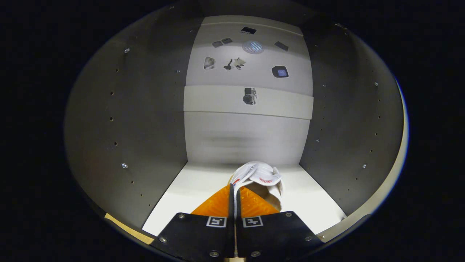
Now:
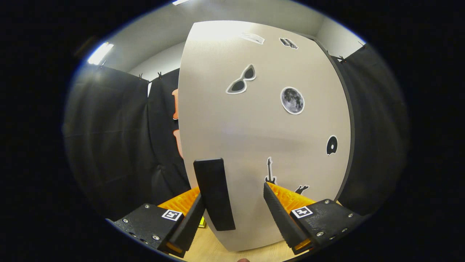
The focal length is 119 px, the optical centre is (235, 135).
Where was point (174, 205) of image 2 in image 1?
moved
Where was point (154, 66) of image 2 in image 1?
out of view
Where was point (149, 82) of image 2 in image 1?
out of view
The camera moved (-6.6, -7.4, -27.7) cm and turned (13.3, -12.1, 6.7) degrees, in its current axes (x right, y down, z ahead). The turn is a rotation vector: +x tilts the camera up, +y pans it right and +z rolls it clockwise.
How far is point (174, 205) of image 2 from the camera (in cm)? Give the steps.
In image 1: it moved, so can't triangulate
Depth by eye ≈ 8.4 cm
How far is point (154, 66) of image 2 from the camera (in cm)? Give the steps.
In image 1: out of view, so can't triangulate
Depth by eye ≈ 93.5 cm
